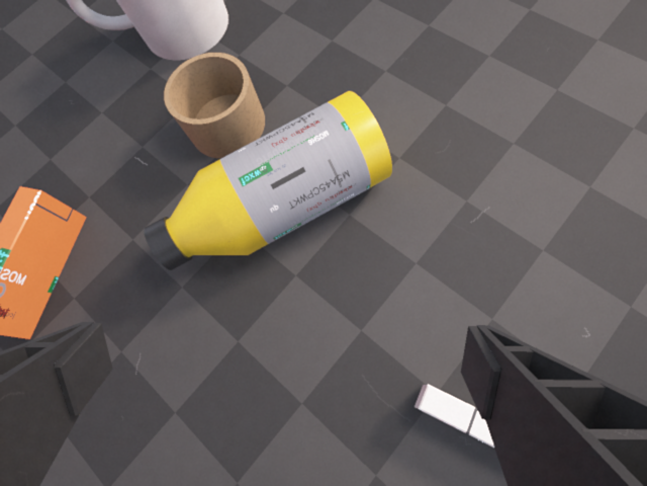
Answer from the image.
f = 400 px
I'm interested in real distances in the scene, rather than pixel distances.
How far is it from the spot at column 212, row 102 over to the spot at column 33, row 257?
16.2 cm

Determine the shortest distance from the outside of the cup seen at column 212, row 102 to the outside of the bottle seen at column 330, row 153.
2.6 cm

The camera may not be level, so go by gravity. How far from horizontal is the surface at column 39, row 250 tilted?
90°

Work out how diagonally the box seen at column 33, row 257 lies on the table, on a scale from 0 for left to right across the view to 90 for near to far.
76°

